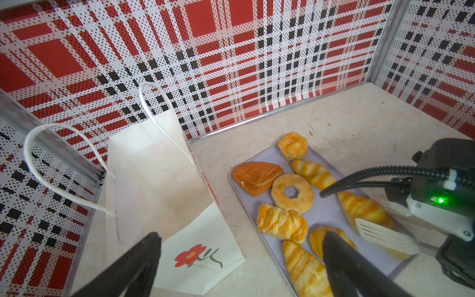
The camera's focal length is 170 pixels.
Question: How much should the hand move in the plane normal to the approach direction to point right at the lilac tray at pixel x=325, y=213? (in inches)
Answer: Right: 8.1 inches / down: 9.0 inches.

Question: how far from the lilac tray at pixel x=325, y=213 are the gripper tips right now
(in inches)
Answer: Approximately 15.0 inches.

